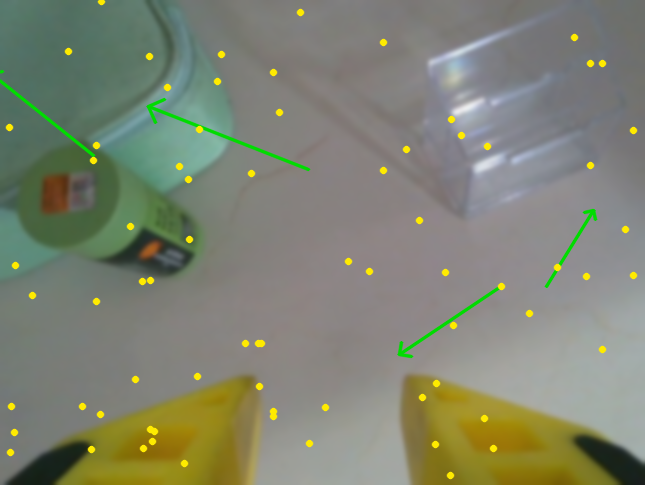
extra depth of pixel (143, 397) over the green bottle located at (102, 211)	87 mm
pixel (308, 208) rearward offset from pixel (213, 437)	221 mm
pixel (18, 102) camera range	213 mm
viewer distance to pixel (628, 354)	255 mm
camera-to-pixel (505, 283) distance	268 mm
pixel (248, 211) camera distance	289 mm
